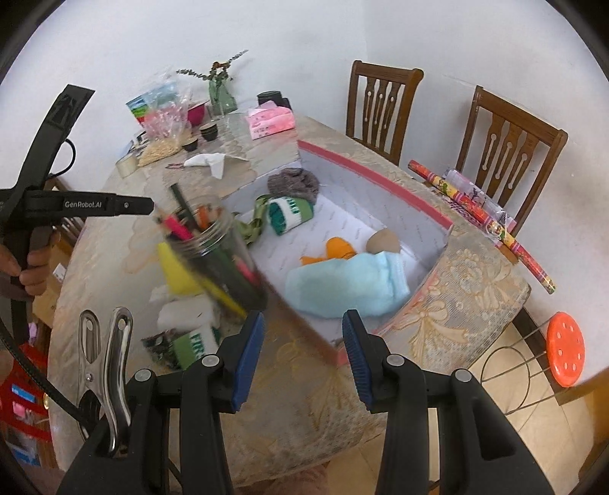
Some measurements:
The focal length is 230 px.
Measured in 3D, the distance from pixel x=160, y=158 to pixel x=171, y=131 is 4.1 inches.
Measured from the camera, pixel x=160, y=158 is 25.6 inches away.
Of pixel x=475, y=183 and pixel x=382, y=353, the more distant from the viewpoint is pixel x=475, y=183.
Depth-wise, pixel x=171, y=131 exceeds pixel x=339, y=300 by 16.1 inches.
